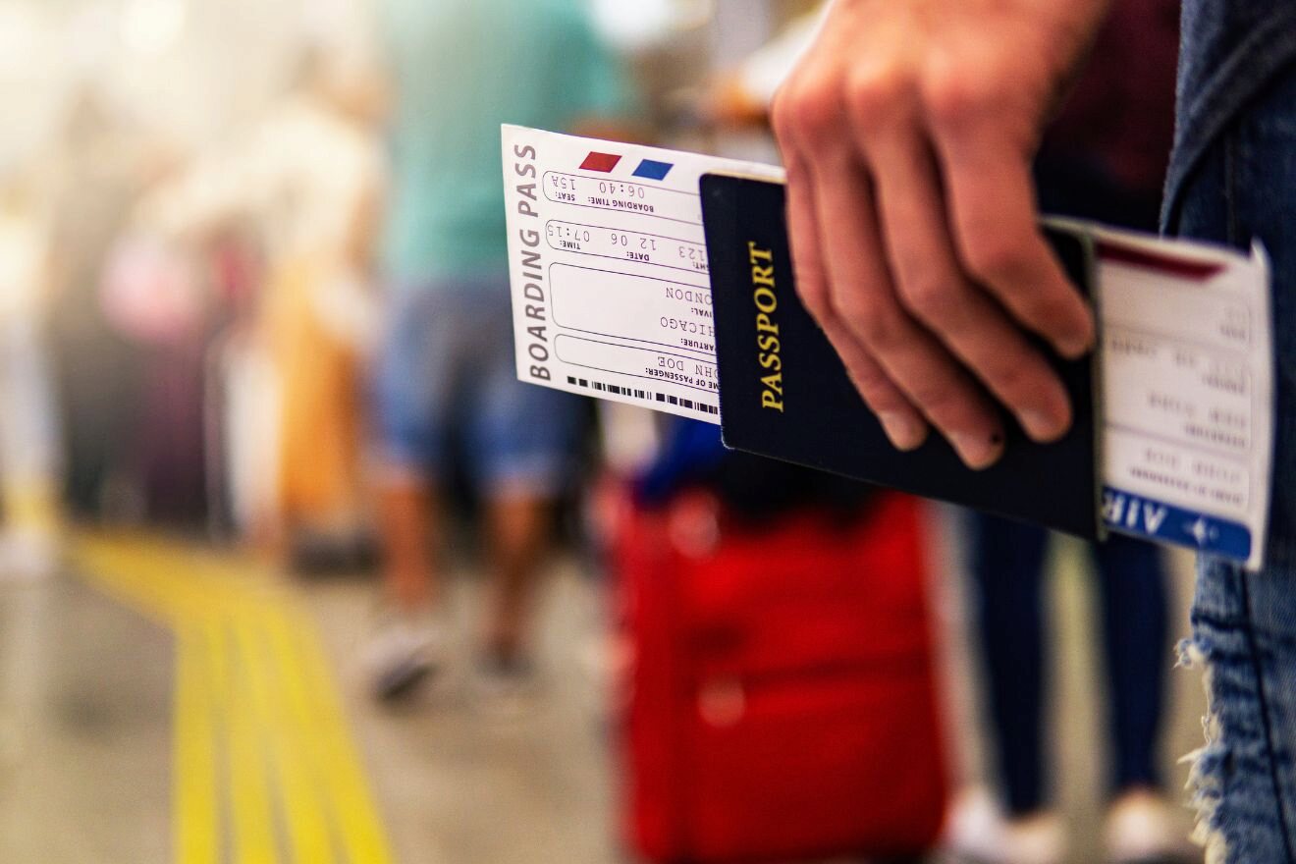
Report the depth value at the navy blue passport cover.
=> around 639 millimeters
Determine the physical width of the navy blue passport cover.
=> around 104 millimeters
How far does the airline ticket near column 664, row 328 extend at its longest?
=> around 245 millimeters
From where this photo was taken, how far away is the airline ticket near column 664, row 328?
=> around 639 millimeters
